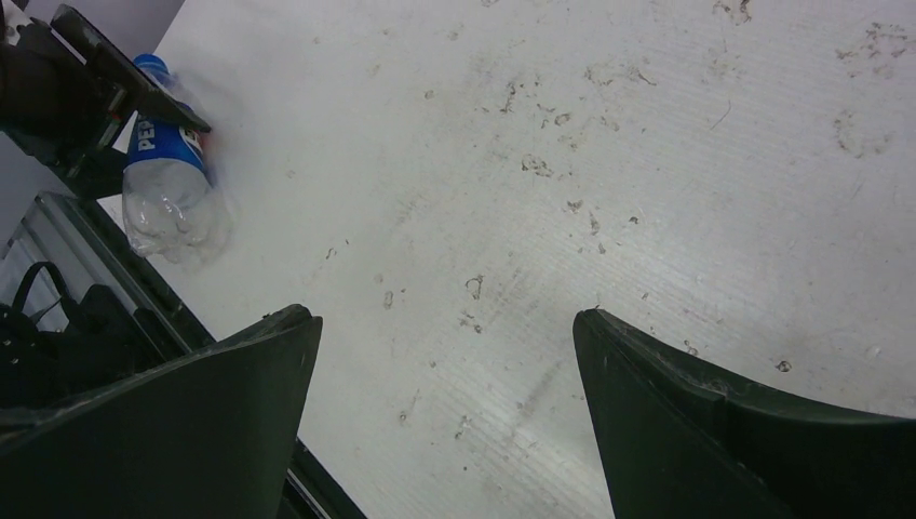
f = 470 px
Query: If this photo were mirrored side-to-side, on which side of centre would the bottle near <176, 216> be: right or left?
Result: right
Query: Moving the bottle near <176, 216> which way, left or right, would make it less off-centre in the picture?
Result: right
